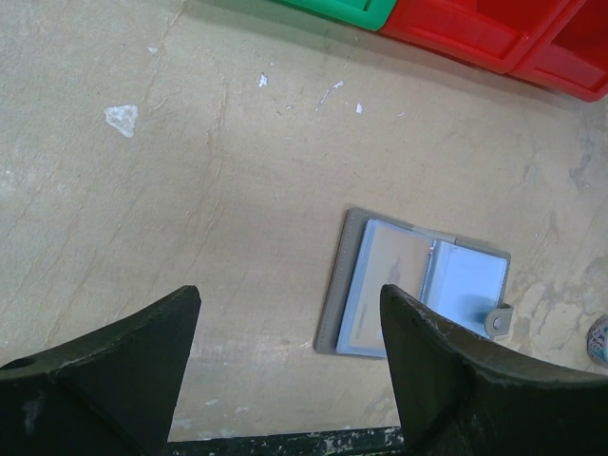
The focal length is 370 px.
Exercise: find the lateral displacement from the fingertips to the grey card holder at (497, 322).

Right: 0.154 m

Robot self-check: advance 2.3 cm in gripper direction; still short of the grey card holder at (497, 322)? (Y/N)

Y

